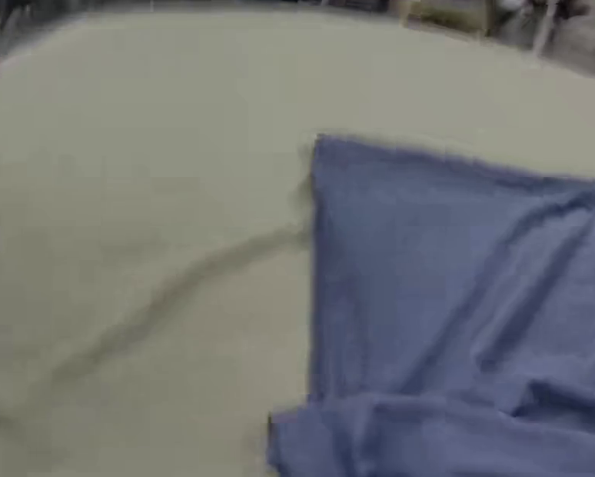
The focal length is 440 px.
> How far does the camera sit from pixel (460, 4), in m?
Around 2.456 metres.
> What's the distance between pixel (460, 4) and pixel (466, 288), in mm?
Close to 2762 millimetres.
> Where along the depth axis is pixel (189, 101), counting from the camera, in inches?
It's 25.4 inches away.
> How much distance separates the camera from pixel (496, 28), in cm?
Somewhere near 378.6 centimetres.
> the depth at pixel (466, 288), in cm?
Depth: 35.0 centimetres.
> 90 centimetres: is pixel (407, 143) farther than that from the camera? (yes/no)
No.
